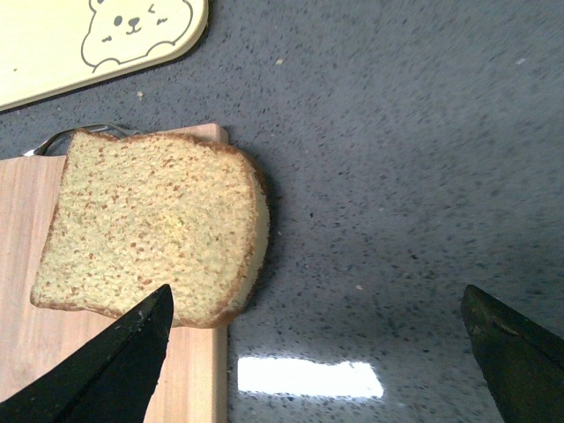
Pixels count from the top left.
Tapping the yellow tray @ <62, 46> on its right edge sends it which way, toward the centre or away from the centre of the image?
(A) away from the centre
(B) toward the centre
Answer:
A
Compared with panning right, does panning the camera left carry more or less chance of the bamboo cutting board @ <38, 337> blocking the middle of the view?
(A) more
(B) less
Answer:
A
